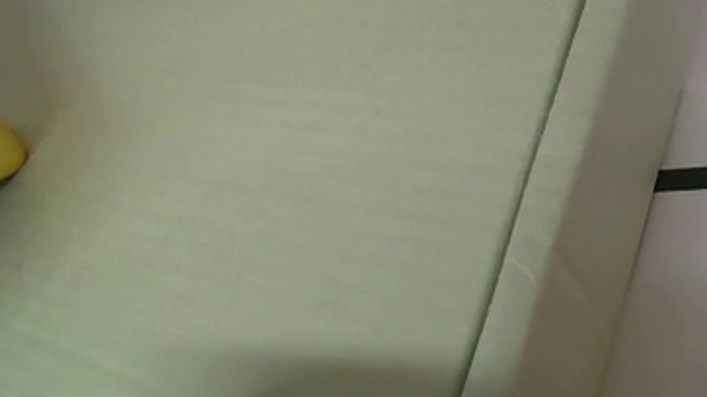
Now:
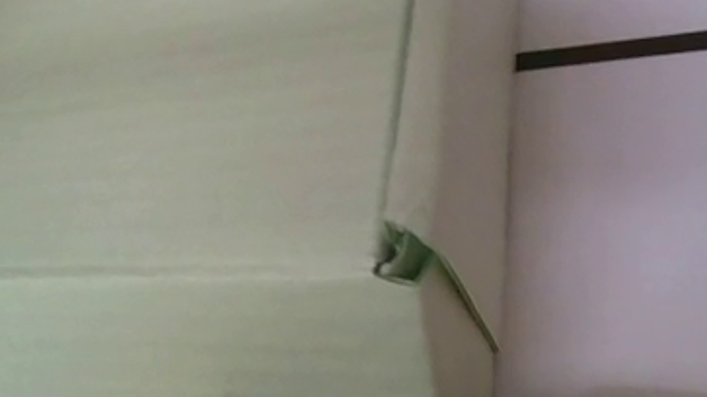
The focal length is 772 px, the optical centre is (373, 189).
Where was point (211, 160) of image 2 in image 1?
[320, 342]
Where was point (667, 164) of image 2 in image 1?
out of view
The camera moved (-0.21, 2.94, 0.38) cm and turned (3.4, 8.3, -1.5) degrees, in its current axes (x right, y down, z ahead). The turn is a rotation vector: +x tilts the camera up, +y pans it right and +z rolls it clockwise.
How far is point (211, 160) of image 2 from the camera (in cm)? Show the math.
In image 1: (320, 342)
Lens distortion: small
Corrected for the turn = (320, 342) rotated by (-3.4, -8.3, 1.5) degrees = (199, 391)
Disparity in y = 391 − 160 = 231 px
Pixels from centre = 391 − 189 = 202 px
Depth = (focal length × move down − pixels from centre × move ahead) / disparity = (772 × 2.94 − 202 × 0.38) / 231 = (2269.68 − 76.76) / 231 = 2192.92 / 231 = 9.5 cm
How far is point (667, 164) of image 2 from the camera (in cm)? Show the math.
In image 1: out of view, so can't triangulate
Estimated depth ≈ 11.3 cm
